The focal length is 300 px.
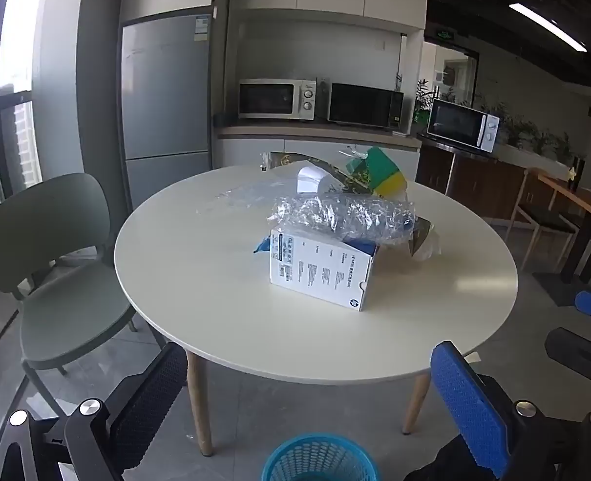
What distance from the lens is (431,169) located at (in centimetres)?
218.8

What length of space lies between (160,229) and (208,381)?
29.98 inches

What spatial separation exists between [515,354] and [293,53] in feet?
7.457

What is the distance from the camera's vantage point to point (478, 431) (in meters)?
0.065

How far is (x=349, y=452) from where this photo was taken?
1.953ft

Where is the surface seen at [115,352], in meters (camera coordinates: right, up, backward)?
(-0.799, -0.469, -1.081)

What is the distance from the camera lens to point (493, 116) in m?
1.439

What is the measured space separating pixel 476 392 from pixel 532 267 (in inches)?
100.16

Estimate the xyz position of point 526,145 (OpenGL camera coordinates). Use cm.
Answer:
(223.8, 99.3, -219.2)

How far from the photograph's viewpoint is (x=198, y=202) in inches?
23.89

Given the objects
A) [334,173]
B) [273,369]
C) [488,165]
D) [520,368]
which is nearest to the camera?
[273,369]

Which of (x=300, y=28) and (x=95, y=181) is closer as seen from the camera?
(x=95, y=181)

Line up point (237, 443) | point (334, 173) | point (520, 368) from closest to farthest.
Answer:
1. point (334, 173)
2. point (237, 443)
3. point (520, 368)

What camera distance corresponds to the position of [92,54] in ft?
3.646

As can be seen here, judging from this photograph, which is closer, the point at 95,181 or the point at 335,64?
the point at 95,181

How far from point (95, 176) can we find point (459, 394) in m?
1.845

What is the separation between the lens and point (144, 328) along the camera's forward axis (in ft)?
4.027

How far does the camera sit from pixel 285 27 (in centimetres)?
171.5

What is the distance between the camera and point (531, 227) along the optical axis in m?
2.510

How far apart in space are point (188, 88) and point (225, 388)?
1406mm

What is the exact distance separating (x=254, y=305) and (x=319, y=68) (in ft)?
6.603

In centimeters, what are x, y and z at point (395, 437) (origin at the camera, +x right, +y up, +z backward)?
(33.7, -66.3, -81.5)
